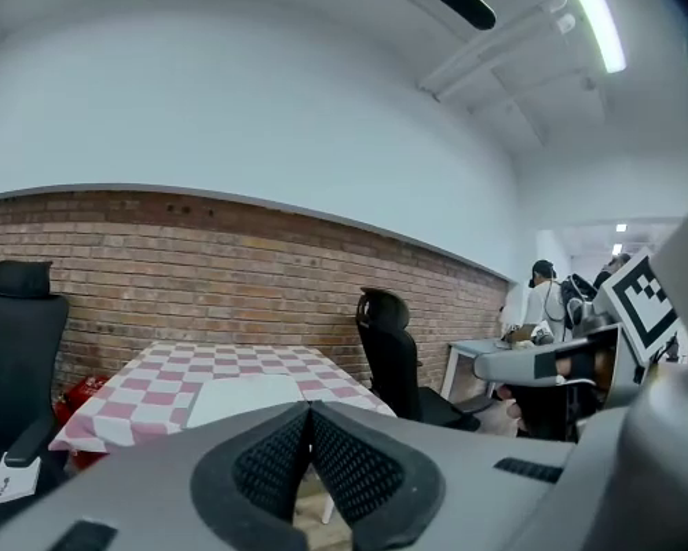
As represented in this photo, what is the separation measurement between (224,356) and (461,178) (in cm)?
201.1

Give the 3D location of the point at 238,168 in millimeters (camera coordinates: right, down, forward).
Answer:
(-430, -470, 778)

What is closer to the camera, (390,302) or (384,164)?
(390,302)

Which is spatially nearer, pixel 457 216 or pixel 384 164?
pixel 384 164

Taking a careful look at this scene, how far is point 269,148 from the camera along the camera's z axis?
84.3 centimetres

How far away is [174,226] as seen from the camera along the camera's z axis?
0.744 m

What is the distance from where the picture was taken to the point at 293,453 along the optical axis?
7.3cm

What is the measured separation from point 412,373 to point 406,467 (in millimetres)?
803

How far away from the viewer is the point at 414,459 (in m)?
0.050

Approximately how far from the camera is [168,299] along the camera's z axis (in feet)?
2.365

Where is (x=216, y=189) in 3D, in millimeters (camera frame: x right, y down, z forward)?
(-506, -370, 733)

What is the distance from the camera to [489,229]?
70.36 inches

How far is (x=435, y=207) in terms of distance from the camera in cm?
138.0

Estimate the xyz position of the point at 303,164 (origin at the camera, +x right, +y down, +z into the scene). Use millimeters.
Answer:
(-176, -528, 923)

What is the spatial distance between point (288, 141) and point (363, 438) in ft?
3.647

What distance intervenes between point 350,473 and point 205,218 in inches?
41.11

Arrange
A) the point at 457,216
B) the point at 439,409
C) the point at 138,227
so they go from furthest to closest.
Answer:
1. the point at 457,216
2. the point at 439,409
3. the point at 138,227

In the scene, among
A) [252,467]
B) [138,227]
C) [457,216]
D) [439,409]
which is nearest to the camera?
[252,467]

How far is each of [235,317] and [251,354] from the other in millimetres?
202

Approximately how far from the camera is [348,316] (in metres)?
1.176

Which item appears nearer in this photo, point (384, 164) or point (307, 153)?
point (307, 153)

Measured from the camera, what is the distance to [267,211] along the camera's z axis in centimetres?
96.4

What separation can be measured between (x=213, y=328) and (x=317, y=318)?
0.525m
